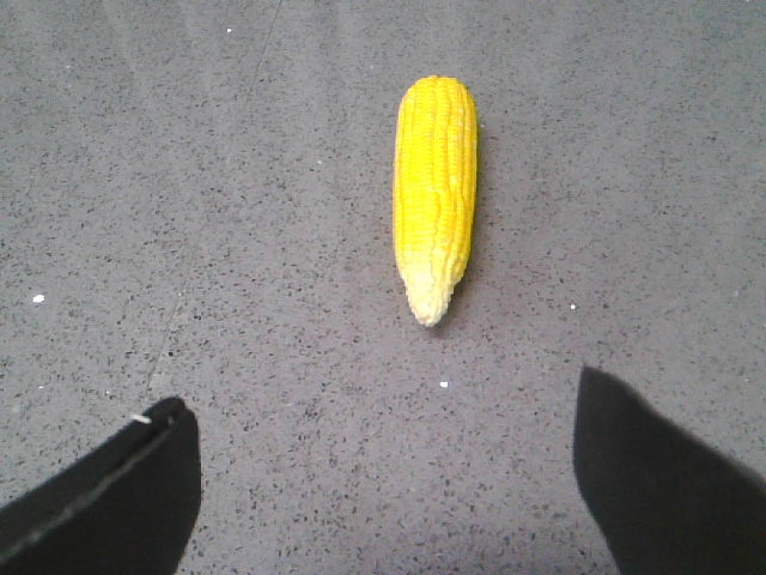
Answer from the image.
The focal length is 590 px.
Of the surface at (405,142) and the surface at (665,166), the surface at (665,166) is lower.
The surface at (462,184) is 3.9 centimetres above the floor.
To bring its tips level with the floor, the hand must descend 15.5 centimetres.
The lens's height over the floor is 26.6 centimetres.
